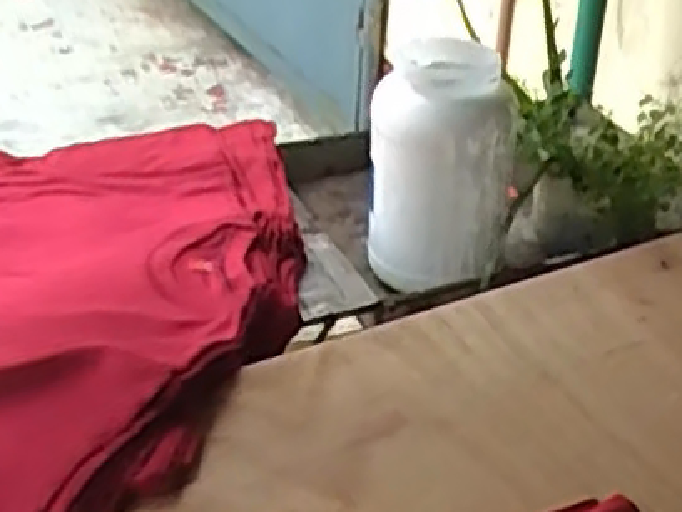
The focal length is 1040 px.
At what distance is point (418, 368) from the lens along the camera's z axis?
0.890 metres

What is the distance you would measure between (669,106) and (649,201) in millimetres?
144

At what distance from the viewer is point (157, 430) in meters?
0.812

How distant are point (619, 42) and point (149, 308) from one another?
1448mm

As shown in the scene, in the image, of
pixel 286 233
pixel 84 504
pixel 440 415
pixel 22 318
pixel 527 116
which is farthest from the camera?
pixel 527 116

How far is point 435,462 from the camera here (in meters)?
0.792

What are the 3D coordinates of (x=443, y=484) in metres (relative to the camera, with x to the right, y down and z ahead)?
(0.077, 0.171, 0.770)

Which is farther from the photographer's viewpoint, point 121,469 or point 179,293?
point 179,293

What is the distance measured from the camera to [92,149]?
1217 mm

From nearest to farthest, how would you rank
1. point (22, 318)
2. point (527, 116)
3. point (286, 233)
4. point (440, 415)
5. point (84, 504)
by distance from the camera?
point (84, 504), point (440, 415), point (22, 318), point (286, 233), point (527, 116)

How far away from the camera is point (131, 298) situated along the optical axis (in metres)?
0.953

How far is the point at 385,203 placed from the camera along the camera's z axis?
3.663 feet

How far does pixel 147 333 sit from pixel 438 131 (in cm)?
34.8

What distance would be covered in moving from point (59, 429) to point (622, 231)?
2.176ft

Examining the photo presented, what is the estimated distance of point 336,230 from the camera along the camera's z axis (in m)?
1.267

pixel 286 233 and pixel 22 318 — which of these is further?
pixel 286 233

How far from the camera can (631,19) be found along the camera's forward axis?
2061 mm

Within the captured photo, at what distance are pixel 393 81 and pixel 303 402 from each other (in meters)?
0.419

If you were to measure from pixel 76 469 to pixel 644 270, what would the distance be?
1.870 ft

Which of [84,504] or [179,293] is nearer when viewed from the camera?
[84,504]

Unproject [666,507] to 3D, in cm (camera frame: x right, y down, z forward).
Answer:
(24.6, 19.1, 76.4)

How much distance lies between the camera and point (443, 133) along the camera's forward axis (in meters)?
1.045

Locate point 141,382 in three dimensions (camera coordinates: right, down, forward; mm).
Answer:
(-153, 98, 822)
